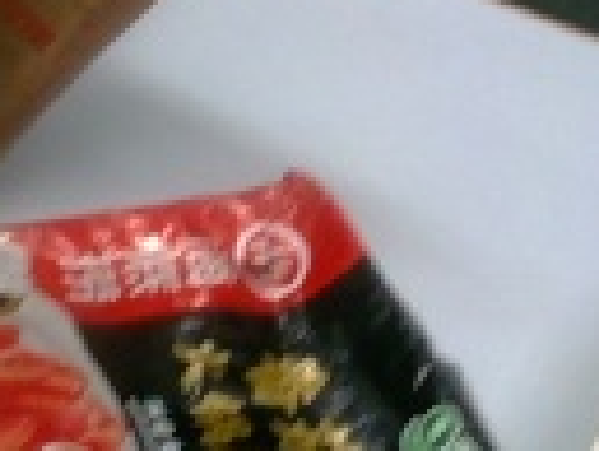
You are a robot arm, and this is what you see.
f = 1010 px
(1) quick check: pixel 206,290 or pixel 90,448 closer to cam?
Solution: pixel 90,448
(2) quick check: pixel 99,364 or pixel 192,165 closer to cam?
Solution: pixel 99,364
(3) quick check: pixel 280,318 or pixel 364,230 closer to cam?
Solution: pixel 280,318
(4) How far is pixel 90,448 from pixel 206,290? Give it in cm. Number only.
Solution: 8
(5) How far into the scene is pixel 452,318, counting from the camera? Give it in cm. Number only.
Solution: 38
